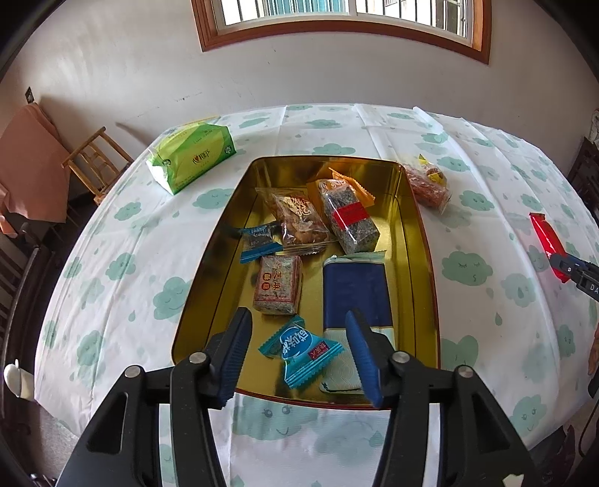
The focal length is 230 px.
- Find the depth of the spot at (326, 293).
(1) 186mm (2) 51mm (3) 98mm (4) 356mm
- (1)
- Find the depth of the spot at (358, 396).
(1) 76mm (2) 141mm (3) 481mm (4) 260mm
- (2)
- Find the depth of the spot at (395, 264).
(1) 64mm (2) 95mm (3) 213mm (4) 142mm
- (3)
